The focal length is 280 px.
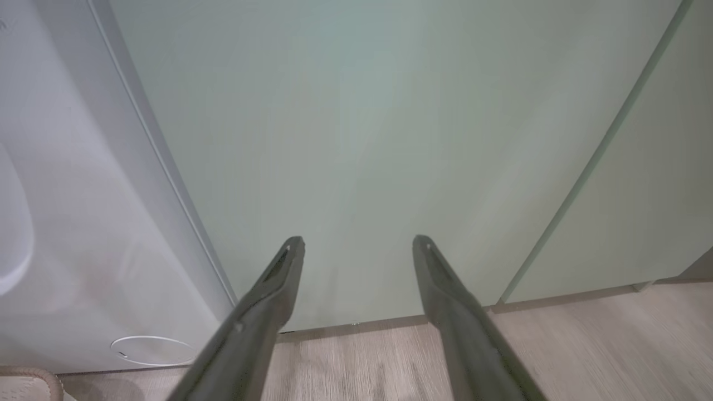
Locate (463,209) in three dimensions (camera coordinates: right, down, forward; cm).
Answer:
(12.5, -1.7, 31.8)

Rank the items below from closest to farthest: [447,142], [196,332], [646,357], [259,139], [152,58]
[152,58]
[259,139]
[447,142]
[196,332]
[646,357]

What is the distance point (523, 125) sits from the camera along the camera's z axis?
257 millimetres

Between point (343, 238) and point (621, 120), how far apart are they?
1.044 feet

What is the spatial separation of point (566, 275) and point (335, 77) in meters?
0.50

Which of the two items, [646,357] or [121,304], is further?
[646,357]

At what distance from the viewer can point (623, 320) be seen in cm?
57.4

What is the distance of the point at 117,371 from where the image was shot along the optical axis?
0.46m

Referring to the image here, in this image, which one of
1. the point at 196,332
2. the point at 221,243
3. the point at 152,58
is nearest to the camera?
the point at 152,58

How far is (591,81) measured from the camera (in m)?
0.24

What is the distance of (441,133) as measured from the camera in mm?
249

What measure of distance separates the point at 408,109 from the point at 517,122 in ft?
0.36

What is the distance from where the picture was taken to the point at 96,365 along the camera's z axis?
41.5 centimetres

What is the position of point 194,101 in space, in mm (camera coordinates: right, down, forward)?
(-120, -91, 198)

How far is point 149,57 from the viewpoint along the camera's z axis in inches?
6.92

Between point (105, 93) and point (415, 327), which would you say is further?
point (415, 327)

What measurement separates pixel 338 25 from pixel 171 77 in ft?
0.40

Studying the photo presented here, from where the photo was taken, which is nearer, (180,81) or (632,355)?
(180,81)

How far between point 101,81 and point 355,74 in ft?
0.58

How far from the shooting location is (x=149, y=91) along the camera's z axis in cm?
18.9

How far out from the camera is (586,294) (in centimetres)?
62.4

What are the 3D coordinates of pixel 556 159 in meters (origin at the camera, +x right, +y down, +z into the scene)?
(0.216, -0.070, 0.291)

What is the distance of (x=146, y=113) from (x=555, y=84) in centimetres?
33.9
